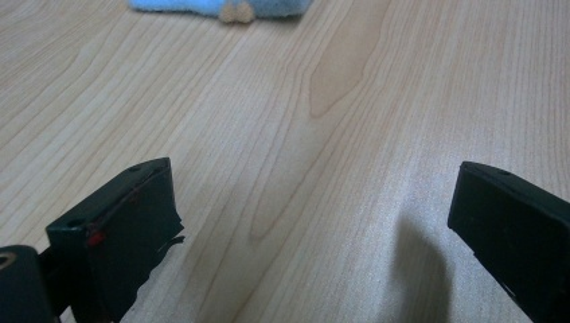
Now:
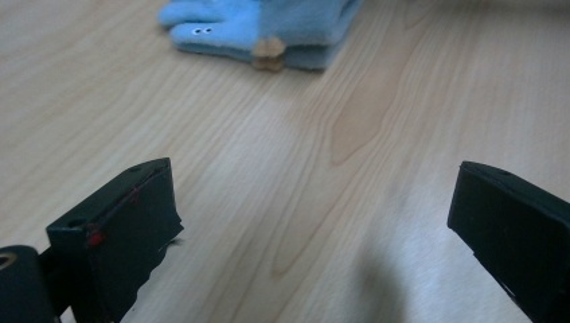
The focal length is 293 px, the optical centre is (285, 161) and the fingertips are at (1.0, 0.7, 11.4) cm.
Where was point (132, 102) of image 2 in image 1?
[86, 68]
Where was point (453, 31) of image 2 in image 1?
out of view
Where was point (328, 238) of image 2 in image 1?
[310, 197]
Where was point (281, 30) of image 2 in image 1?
out of view
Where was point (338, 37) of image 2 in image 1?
out of view
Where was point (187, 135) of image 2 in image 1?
[149, 98]
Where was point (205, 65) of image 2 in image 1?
[165, 22]
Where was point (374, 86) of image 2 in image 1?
[355, 30]
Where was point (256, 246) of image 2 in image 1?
[230, 212]
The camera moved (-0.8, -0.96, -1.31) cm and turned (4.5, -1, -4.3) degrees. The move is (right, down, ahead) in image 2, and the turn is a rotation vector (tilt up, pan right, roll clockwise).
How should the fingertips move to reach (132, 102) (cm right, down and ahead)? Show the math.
In image 1: (86, 68)
Lens distortion: small
Without the rotation = (86, 68) rotated by (-4.5, 1, 4.3) degrees = (104, 80)
Shift in x = 104 − 132 = -28 px
Pixels from centre = 104 − 285 = -181 px
Depth = (focal length × move right − pixels from centre × move ahead) / shift = (293 × (-0.8) − (-181) × (-1.31)) / (-28) = (-234.4 − 237.11) / (-28) = -471.51 / (-28) = 16.8 cm
Right of the camera = (x − centre x) × depth / focal length = (132 − 285) × 16.8 / 293 = -8.8 cm
Down from the camera = (y − centre y) × depth / focal length = (102 − 161) × 16.8 / 293 = -3.4 cm
From the fingertips = (right, down, depth) − fingertips = (-8.8, -3.4, 16.8) − (1.0, 0.7, 11.4) = (-9.8, -4.1, 5.4) cm
Would closing now pinch that exact spot? no
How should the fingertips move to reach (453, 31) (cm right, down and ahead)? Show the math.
In image 1: out of view, so can't triangulate
Estimated depth ≈ 20.5 cm
Right of the camera ≈ 11.9 cm
Down from the camera ≈ -9.2 cm
From the fingertips = (right, down, depth) − fingertips = (11.9, -9.2, 20.5) − (1.0, 0.7, 11.4) = (10.9, -9.9, 9.1) cm
Would closing now pinch that exact spot? no
